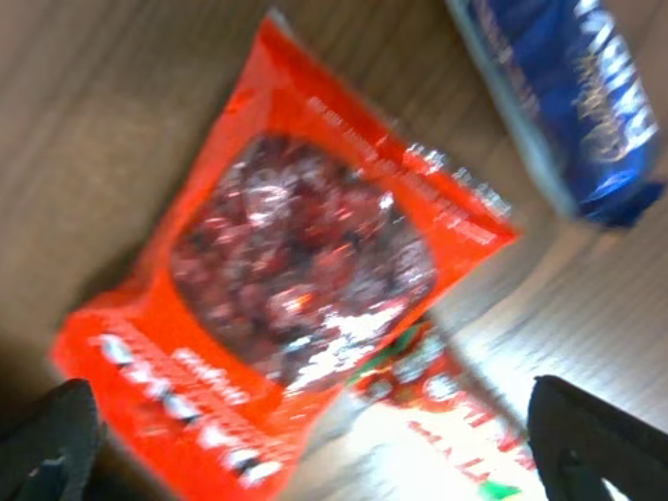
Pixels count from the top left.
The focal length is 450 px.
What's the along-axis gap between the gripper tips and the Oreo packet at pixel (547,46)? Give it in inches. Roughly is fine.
~3 inches
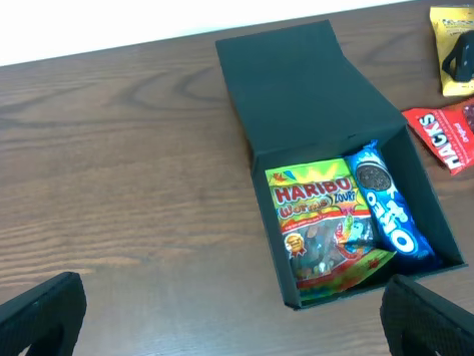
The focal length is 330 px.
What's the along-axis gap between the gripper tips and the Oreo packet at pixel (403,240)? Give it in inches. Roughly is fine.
~10 inches
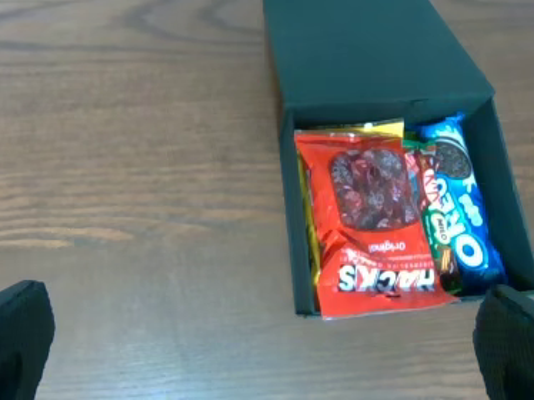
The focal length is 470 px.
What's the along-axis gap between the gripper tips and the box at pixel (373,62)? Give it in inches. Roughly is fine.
~15 inches
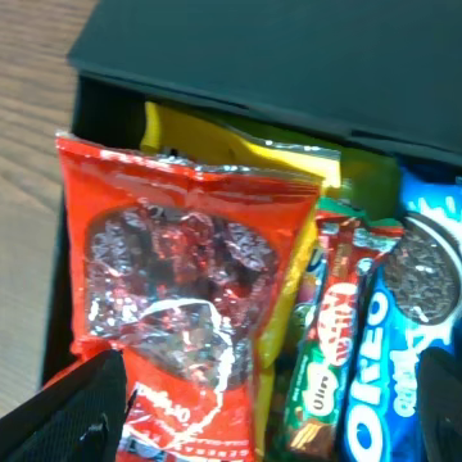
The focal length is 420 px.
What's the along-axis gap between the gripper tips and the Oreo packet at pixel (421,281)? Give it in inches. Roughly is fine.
~3 inches
